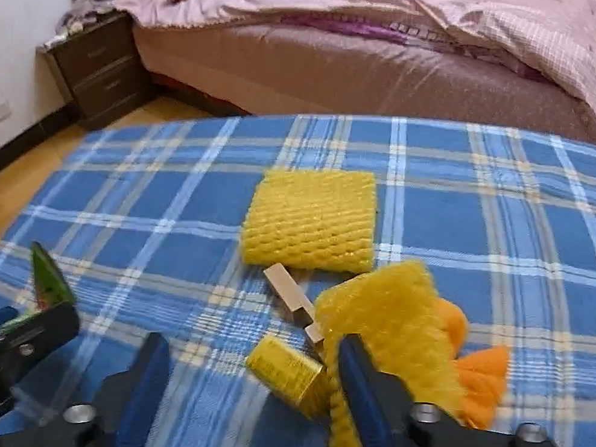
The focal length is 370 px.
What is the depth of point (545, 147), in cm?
24.1
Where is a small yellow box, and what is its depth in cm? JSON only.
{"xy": [287, 375], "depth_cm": 12.6}
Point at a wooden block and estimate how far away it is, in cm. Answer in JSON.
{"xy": [290, 294], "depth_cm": 18.8}
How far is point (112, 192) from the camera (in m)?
0.304
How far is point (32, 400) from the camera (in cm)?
17.9
